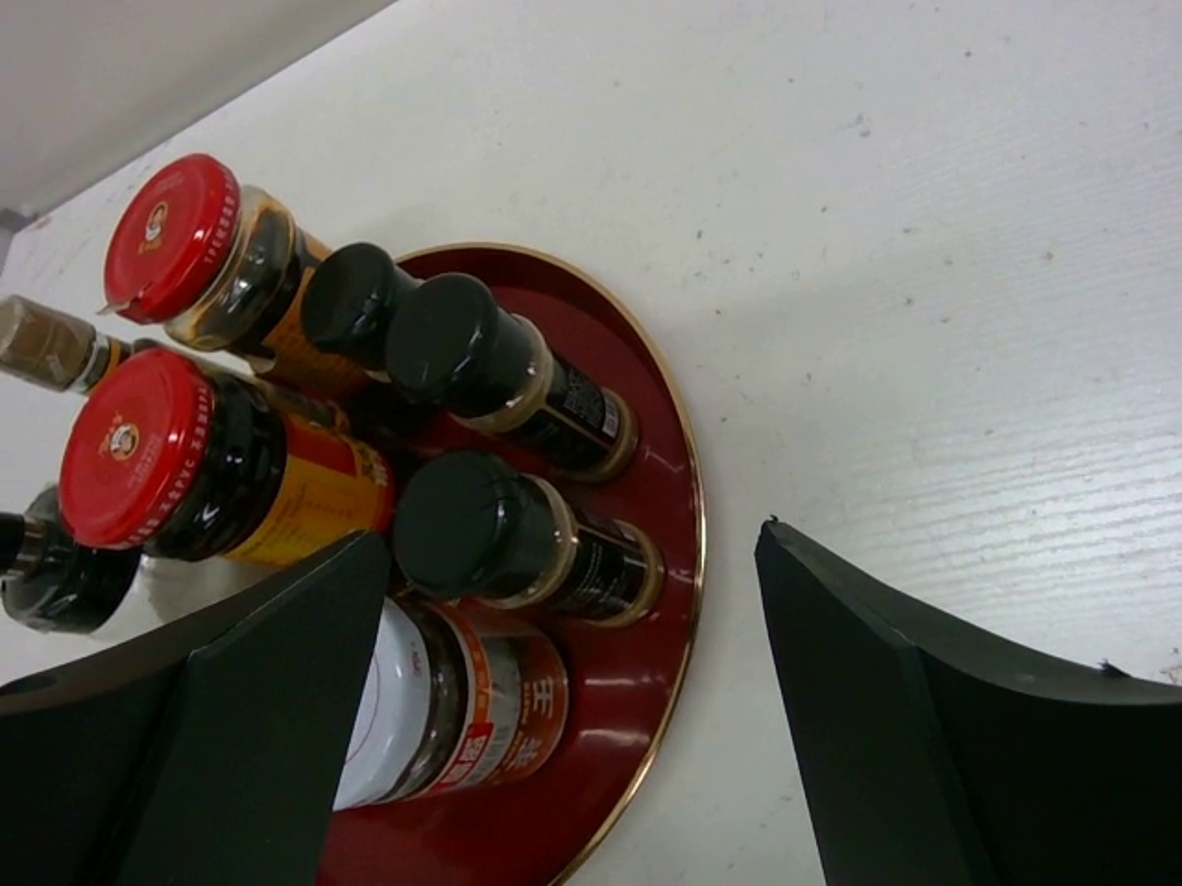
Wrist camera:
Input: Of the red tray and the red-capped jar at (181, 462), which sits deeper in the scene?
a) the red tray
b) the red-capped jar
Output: a
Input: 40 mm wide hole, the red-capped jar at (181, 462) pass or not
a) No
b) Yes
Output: a
